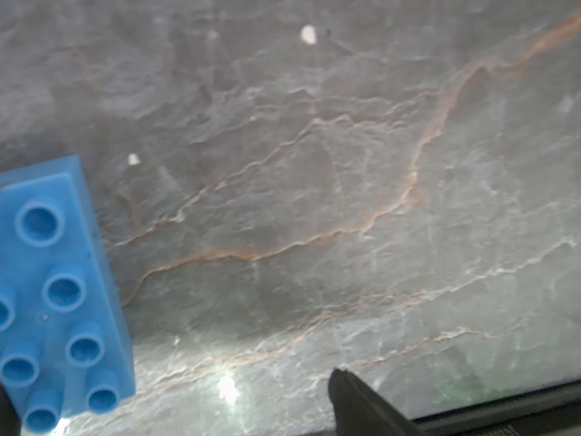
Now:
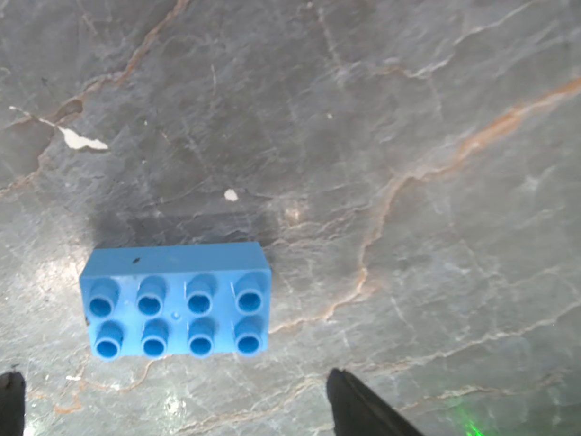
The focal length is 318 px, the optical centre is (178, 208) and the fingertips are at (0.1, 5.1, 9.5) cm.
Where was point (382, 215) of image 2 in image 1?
[447, 108]
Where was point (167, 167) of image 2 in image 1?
out of view
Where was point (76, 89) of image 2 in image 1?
out of view
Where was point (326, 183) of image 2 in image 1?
[410, 49]
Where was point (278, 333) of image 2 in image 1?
[311, 245]
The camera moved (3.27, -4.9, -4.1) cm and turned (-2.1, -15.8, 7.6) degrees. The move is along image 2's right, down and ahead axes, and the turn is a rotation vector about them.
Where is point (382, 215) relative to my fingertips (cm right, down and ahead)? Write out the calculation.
Same point in image 1: (447, 108)
Lens distortion: small
Corrected for the turn = (447, 108) rotated by (2.1, 15.8, -7.6) degrees = (632, 1)
Shift in x = 632 − 382 = 250 px
Pixels from centre = 632 − 178 = 454 px
Depth = (focal length × move right − pixels from centre × move ahead) ÷ shift = (318 × 3.27 − 454 × (-4.1)) ÷ 250 = (1039.86 − (-1861.4)) ÷ 250 = 2901.26 ÷ 250 = 11.6 cm
Right of the camera = (x − centre x) × depth ÷ focal length = (382 − 178) × 11.6 ÷ 318 = 7.4 cm
Down from the camera = (y − centre y) × depth ÷ focal length = (215 − 208) × 11.6 ÷ 318 = 0.3 cm
From the fingertips = (right, down, depth) − fingertips = (7.4, 0.3, 11.6) − (0.1, 5.1, 9.5) = (7.3, -4.8, 2.1) cm
Would the fingertips close on that exact spot? no
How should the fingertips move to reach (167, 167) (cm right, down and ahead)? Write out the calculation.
Same point in image 1: out of view, so can't triangulate
Estimated depth ≈ 11.2 cm
Right of the camera = (x − centre x) × depth ÷ focal length = (167 − 178) × 11.2 ÷ 318 = -0.4 cm
Down from the camera = (y − centre y) × depth ÷ focal length = (167 − 208) × 11.2 ÷ 318 = -1.4 cm
From the fingertips = (right, down, depth) − fingertips = (-0.4, -1.4, 11.2) − (0.1, 5.1, 9.5) = (-0.5, -6.5, 1.7) cm
Would the fingertips close on that exact spot? no
